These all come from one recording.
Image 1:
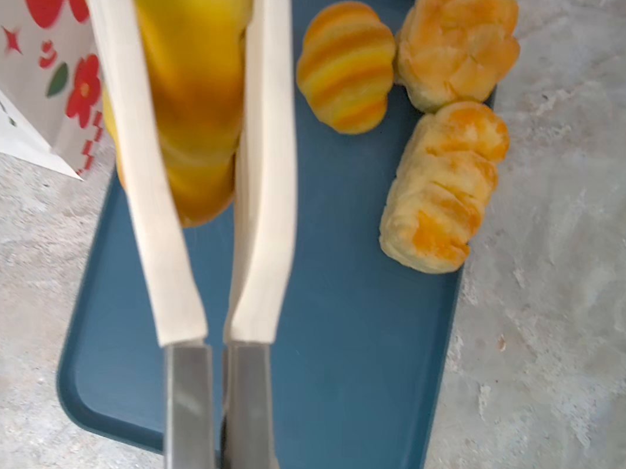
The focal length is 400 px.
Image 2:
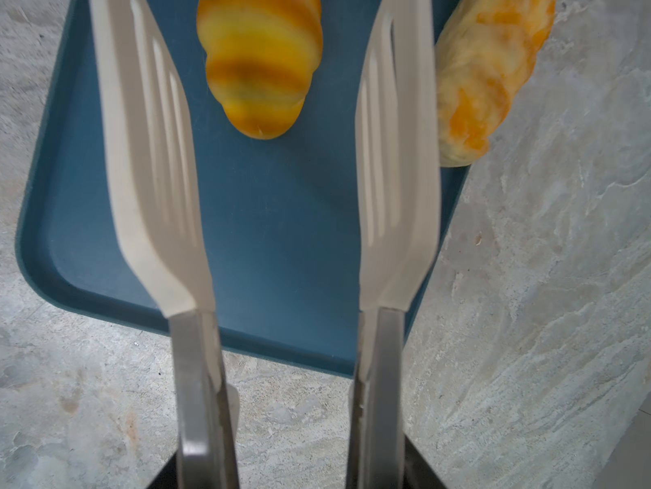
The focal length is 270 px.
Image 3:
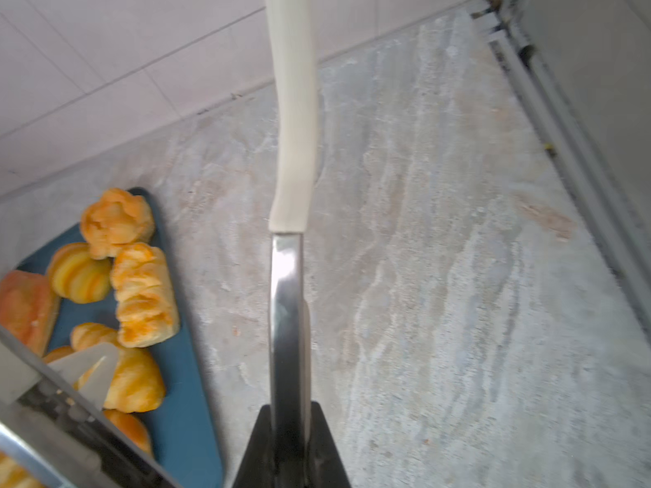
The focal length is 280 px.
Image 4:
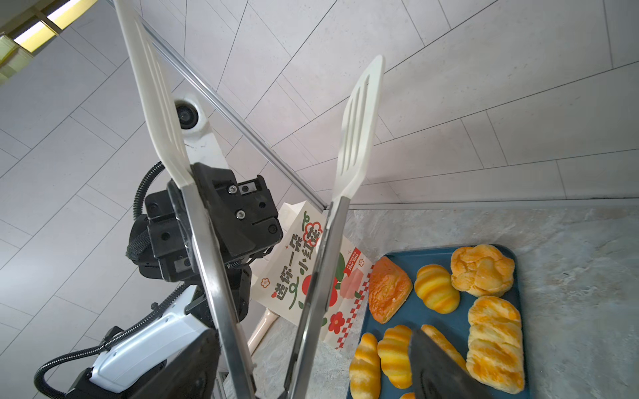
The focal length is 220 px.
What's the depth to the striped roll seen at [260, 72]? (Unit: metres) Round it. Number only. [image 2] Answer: 0.14
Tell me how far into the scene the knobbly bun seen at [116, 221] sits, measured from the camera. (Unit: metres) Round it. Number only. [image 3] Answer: 0.30
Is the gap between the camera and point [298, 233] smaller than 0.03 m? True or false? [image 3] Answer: false
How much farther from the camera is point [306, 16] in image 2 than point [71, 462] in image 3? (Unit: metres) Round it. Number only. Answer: 0.08
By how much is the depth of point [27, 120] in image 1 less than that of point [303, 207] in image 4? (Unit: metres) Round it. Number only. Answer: 0.27
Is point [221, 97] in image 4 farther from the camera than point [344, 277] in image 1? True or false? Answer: true
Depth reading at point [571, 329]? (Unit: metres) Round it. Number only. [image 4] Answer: 0.29
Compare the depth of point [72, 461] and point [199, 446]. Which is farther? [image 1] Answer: point [72, 461]
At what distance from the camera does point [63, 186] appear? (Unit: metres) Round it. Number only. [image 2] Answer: 0.15
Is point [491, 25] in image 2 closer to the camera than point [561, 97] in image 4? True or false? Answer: true
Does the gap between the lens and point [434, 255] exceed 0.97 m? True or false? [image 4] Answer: false
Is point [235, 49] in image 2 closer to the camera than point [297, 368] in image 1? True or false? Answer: true
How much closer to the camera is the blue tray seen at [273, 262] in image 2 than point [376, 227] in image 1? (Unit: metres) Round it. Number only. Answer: 0.14
